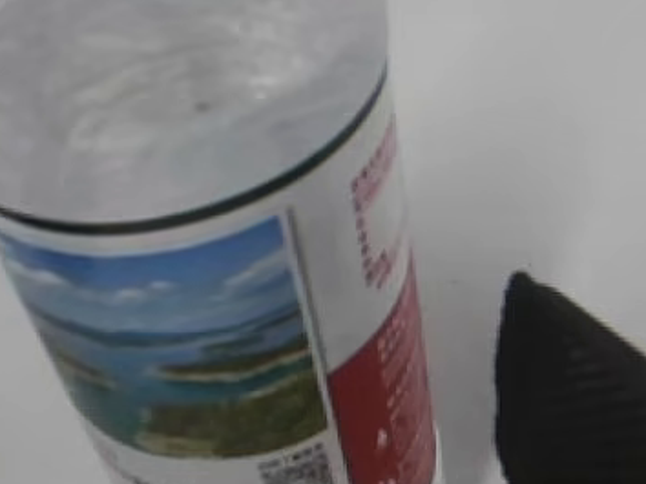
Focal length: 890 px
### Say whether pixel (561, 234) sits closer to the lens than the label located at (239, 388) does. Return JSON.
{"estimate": false}

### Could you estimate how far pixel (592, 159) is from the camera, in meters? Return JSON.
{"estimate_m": 0.287}

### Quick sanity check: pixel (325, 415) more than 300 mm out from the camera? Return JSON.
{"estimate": false}

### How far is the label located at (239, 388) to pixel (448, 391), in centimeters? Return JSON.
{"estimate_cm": 11.7}

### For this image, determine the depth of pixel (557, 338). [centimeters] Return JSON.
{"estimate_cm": 10.4}

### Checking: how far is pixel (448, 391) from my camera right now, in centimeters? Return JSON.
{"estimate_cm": 23.2}

